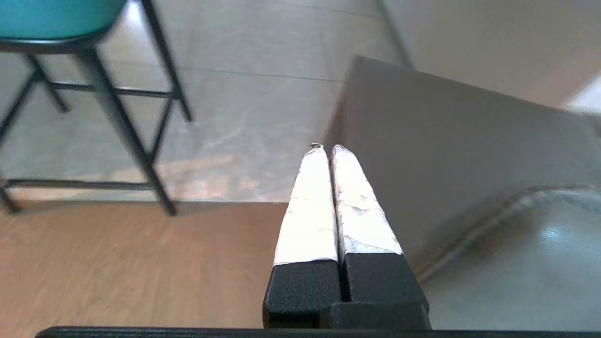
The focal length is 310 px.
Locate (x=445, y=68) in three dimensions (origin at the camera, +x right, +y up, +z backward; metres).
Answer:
(0.536, 0.388, -1.130)

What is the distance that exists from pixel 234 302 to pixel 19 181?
0.595 metres

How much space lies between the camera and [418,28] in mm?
1325

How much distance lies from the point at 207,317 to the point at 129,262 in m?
0.251

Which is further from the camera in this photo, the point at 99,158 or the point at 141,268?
the point at 99,158

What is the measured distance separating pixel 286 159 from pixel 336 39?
0.830 m

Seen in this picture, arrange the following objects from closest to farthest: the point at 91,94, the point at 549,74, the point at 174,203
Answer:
1. the point at 549,74
2. the point at 174,203
3. the point at 91,94

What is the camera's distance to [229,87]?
122.5cm

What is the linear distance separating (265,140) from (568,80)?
0.852 meters

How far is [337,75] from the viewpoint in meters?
1.391

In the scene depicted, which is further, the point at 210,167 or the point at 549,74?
the point at 210,167

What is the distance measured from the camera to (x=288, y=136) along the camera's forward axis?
3.712 feet

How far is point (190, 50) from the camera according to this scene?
4.278 feet

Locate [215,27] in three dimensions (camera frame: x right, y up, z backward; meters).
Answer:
(-0.403, 0.678, -1.425)

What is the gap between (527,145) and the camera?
0.432 meters

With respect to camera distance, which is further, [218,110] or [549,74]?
[218,110]

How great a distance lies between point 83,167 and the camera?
90.9 centimetres

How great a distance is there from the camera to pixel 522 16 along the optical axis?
2.673 feet

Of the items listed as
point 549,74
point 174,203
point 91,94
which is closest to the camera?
point 549,74

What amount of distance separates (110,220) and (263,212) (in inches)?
16.80

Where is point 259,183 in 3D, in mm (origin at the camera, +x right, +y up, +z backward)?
(-137, -35, -1000)

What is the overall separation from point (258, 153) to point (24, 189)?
670 mm

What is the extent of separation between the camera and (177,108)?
111.8 cm
